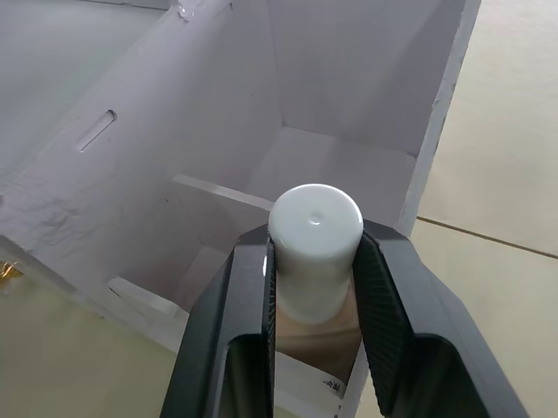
Q1. Range to the spot at pixel (492,157)? Use a full sentence.
A1. Along the camera's viewing axis, the spot at pixel (492,157) is 251 mm out.

Q2. Say the depth of the spot at pixel (311,334). Use a full sentence.
A2. From the viewpoint of this photo, the spot at pixel (311,334) is 109 mm away.

Q3. Please determine how far apart the spot at pixel (334,144) and the spot at pixel (294,239) are. Use a full sentence.
A3. Measured in 3D, the distance from the spot at pixel (334,144) to the spot at pixel (294,239) is 179 mm.

Q4. If you measured from the camera, would the spot at pixel (294,239) or the spot at pixel (267,142) be closer? Use a full sentence.
A4. Between the spot at pixel (267,142) and the spot at pixel (294,239), the nearer to the camera turns out to be the spot at pixel (294,239).

Q5. What depth would a depth sensor at the camera report for the spot at pixel (284,34)? Use a full sentence.
A5. The camera is separated from the spot at pixel (284,34) by 208 mm.

Q6. Report the depth value at the spot at pixel (299,124). Use a full sentence.
A6. The range from the camera to the spot at pixel (299,124) is 258 mm.

Q7. Is the spot at pixel (334,144) nearer than 500 mm to the camera or not? (Y/N)
A7. Y.

Q8. If you measured straight from the spot at pixel (267,142) to the spot at pixel (492,157) with a ruler, what would you get? Use a full sentence.
A8. The spot at pixel (267,142) and the spot at pixel (492,157) are 167 mm apart.

